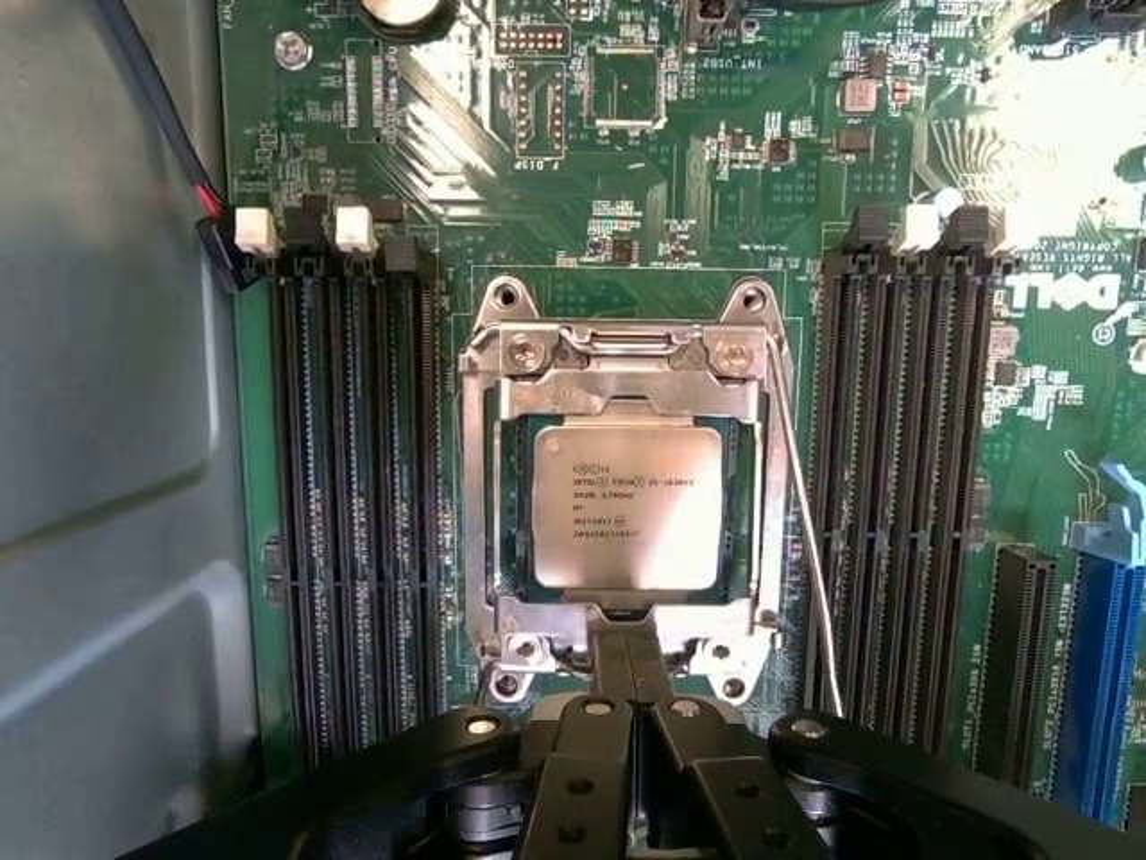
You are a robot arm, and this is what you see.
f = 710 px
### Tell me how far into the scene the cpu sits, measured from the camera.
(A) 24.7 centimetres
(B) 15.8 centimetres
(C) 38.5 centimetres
B

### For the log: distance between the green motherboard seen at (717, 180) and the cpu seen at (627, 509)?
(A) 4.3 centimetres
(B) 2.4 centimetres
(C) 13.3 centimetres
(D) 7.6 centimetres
D

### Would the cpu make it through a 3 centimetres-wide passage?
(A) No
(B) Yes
A

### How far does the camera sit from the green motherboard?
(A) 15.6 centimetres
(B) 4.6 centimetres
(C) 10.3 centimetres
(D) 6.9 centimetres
A

